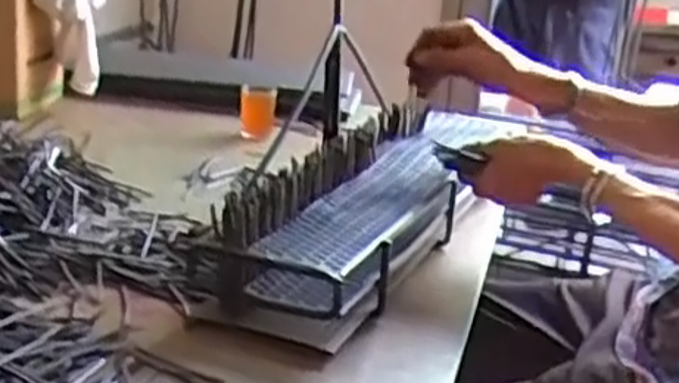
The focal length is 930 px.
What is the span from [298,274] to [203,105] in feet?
2.758

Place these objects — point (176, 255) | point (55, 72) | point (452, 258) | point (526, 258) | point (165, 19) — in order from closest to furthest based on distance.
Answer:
point (176, 255), point (452, 258), point (55, 72), point (165, 19), point (526, 258)

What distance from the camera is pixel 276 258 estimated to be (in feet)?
2.648

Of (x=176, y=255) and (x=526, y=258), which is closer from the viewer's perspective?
(x=176, y=255)

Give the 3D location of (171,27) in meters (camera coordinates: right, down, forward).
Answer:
(-0.439, -0.430, 2.397)

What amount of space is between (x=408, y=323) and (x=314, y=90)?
0.580 meters

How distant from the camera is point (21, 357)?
2.395 feet

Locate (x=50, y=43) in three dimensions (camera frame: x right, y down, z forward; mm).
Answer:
(-478, -245, 1507)

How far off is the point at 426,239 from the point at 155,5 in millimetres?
1552

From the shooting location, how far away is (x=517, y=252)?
2.648m

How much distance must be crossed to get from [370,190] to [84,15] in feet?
2.342

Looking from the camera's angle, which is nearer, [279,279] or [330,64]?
[279,279]

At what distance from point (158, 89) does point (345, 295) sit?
871 millimetres

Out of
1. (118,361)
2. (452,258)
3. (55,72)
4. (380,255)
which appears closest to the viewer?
(118,361)

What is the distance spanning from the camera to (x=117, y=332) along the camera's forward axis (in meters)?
0.805

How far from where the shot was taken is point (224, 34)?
233.0 cm

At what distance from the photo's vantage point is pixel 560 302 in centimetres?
119.4

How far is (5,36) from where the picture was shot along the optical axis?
4.764 ft

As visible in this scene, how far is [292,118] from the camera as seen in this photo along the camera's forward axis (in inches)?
57.68

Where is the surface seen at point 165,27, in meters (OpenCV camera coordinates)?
(-0.456, -0.431, 2.402)

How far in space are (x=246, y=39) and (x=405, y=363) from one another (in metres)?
1.622

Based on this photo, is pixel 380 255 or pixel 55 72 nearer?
pixel 380 255

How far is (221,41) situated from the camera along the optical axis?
7.789 ft
